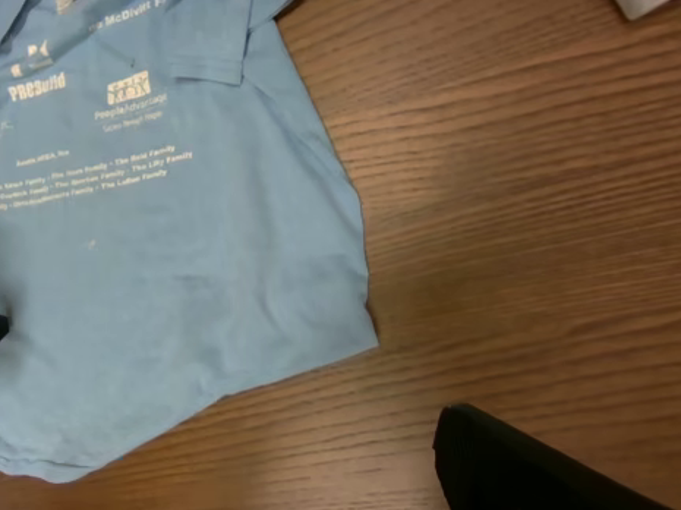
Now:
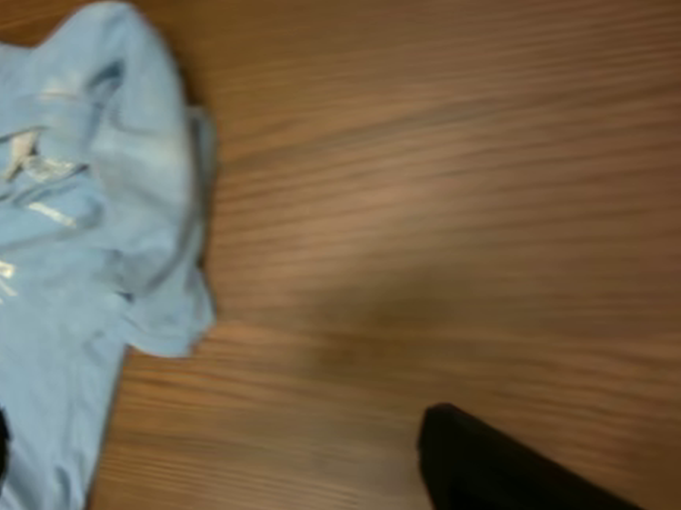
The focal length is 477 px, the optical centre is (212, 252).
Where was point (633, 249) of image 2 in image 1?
[421, 38]
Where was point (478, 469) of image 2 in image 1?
on the gripper
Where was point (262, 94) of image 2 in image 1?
out of view
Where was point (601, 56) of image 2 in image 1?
out of view
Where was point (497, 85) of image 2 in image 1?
out of view
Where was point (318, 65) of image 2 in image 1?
out of view
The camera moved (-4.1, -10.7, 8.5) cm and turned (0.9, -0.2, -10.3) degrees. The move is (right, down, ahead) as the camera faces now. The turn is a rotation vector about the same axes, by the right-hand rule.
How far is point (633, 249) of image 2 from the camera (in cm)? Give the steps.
In image 1: (421, 38)
Lens distortion: small
With the camera's turn undone = (421, 38) rotated by (-0.9, 0.2, 10.3) degrees = (456, 87)
Parallax in x = 456 − 633 = -177 px
Pixels from centre = 456 − 212 = 244 px
Depth = (focal length × move right − pixels from centre × move ahead) / parallax = (477 × (-4.1) − 244 × 8.5) / (-177) = (-1955.7 − 2074) / (-177) = -4029.7 / (-177) = 22.8 cm
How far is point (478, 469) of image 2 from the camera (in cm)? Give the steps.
In image 1: it moves with the camera, so can't triangulate
Depth ≈ 7.5 cm
